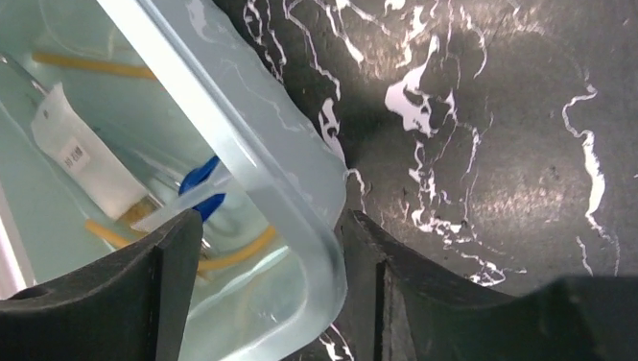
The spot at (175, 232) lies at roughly 11.4 centimeters from the camera.
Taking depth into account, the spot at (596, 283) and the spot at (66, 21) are 35.8 centimeters apart.
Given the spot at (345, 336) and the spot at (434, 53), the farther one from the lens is the spot at (345, 336).
